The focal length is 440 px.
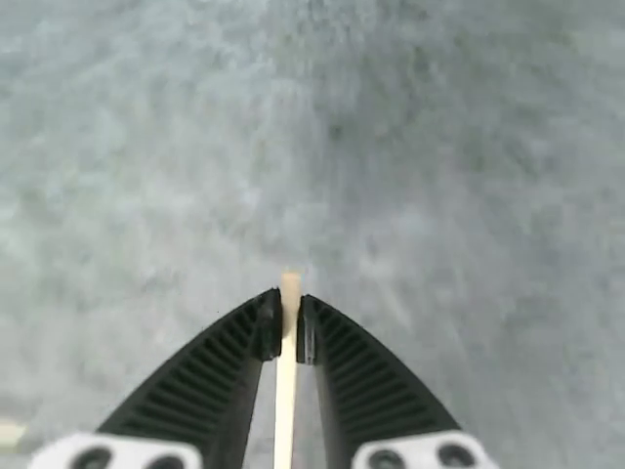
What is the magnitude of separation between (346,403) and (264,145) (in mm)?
97

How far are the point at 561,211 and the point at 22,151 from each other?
19.6 cm

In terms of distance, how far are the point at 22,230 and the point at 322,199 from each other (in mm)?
117

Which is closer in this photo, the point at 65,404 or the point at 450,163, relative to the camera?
the point at 450,163

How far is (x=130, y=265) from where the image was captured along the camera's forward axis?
174 millimetres

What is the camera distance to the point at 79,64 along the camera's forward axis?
14.9cm

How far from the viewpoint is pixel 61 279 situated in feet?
0.580

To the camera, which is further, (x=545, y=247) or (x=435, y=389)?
(x=435, y=389)

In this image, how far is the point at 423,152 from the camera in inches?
6.07

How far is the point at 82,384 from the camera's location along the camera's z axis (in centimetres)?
19.3

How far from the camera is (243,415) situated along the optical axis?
0.095m

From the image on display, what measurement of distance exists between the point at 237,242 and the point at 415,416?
10.2 cm

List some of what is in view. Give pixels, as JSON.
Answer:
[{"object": "single chopstick", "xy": [290, 285]}]

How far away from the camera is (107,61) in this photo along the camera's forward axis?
5.85 inches

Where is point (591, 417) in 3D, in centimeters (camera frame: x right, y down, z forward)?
(11.5, 7.8, 18.8)

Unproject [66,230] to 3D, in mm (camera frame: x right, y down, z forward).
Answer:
(-98, -2, 170)

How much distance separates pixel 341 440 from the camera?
0.265ft

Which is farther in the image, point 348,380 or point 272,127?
point 272,127
